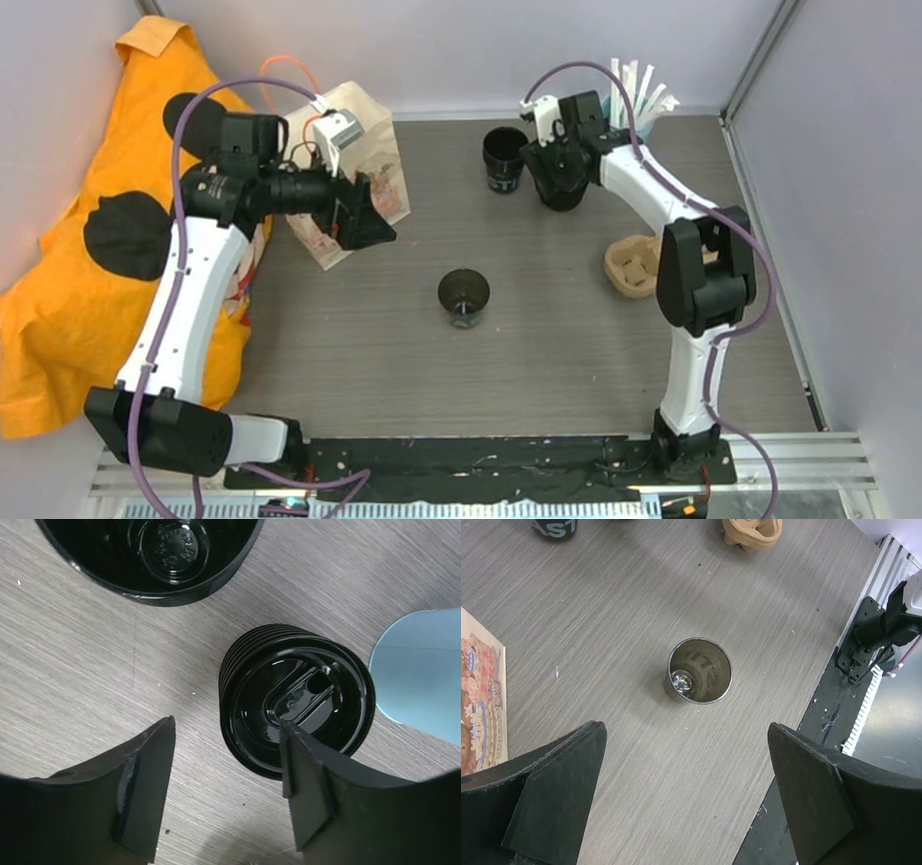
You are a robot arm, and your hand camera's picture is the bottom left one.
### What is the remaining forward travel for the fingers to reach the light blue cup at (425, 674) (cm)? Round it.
5 centimeters

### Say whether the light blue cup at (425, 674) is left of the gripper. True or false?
false

